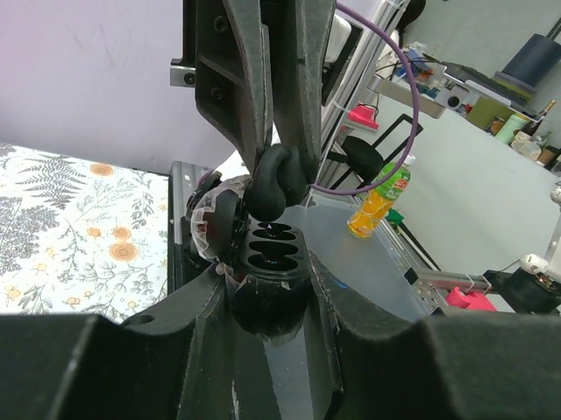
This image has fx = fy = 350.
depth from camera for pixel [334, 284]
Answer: About 3.9 inches from the camera.
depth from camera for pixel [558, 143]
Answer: About 80.4 inches from the camera.
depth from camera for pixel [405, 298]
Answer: About 27.5 inches from the camera.
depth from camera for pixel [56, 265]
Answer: About 17.5 inches from the camera.
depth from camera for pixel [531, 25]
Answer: About 91.6 inches from the camera.
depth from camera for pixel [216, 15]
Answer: About 5.8 inches from the camera.
